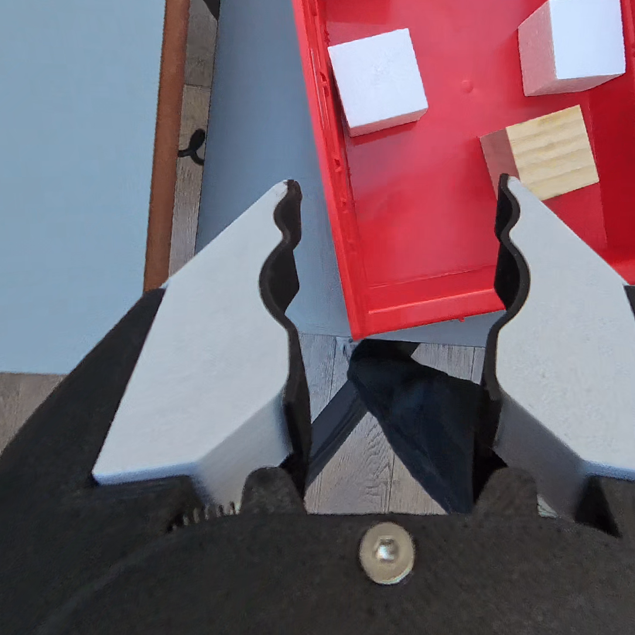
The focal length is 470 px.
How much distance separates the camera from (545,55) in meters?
0.25

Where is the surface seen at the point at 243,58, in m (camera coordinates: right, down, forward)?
(-0.049, -0.179, 0.301)

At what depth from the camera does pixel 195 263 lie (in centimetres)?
10.4

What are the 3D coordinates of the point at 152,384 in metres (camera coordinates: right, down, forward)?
(-0.024, 0.008, 0.082)

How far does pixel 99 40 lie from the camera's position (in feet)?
0.69

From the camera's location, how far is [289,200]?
121 millimetres

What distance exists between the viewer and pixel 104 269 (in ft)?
0.78

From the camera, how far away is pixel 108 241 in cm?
23.3

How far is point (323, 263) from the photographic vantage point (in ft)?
1.09

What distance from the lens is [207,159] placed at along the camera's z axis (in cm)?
32.0

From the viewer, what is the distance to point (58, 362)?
9.75 inches
